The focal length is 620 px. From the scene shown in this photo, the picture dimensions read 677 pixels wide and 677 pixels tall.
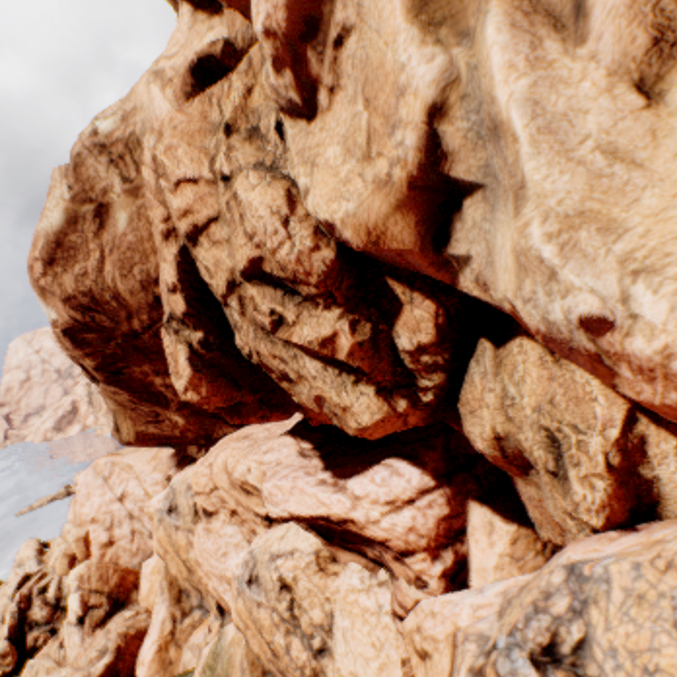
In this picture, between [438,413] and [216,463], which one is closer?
[438,413]

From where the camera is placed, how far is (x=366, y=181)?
9.63m

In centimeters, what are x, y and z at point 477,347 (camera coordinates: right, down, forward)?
(246, 24, 1199)

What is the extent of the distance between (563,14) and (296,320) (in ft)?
21.0

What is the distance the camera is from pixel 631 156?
6592 millimetres

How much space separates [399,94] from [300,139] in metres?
2.77

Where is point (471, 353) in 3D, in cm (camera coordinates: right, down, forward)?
(238, 35, 1210)

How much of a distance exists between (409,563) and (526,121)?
1230cm

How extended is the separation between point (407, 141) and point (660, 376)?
467 centimetres

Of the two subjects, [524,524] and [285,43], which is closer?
[285,43]

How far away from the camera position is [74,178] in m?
23.8

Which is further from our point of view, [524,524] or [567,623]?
[524,524]

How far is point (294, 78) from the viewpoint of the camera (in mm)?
10372

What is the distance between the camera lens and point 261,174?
461 inches

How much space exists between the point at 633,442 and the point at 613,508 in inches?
41.3

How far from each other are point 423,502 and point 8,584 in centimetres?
3889

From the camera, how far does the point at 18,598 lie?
1423 inches

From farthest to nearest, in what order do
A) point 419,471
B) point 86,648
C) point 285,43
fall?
1. point 86,648
2. point 419,471
3. point 285,43

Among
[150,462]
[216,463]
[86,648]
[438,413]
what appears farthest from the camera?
[150,462]

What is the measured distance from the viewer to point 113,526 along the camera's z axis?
38.3 metres

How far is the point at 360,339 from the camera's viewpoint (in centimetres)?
1185

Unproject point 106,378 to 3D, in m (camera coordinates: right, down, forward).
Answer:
(-11.07, 1.94, 28.14)

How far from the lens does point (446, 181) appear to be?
9060mm
